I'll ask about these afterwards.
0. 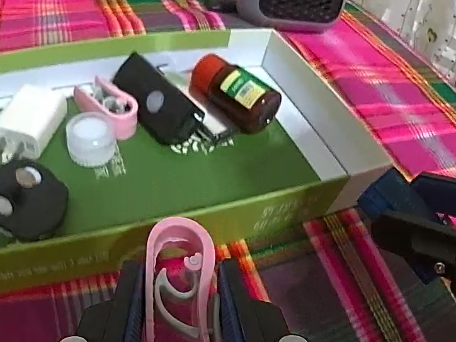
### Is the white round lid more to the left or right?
left

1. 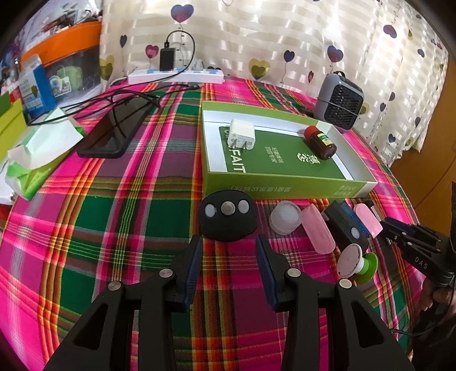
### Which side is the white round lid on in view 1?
right

